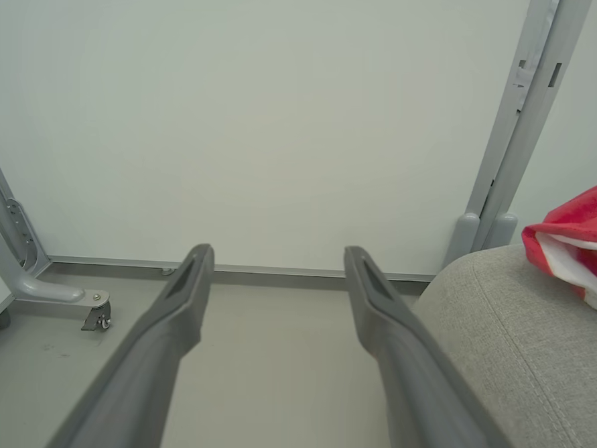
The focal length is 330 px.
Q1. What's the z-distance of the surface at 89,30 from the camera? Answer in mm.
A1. roughly 493 millimeters

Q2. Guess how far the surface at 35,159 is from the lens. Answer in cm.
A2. roughly 61.7 centimeters

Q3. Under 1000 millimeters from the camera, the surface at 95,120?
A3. yes

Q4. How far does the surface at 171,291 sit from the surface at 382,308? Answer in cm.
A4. roughly 5.5 centimeters

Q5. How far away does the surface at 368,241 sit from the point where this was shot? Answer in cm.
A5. roughly 69.3 centimeters

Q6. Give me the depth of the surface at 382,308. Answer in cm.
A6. roughly 8.2 centimeters

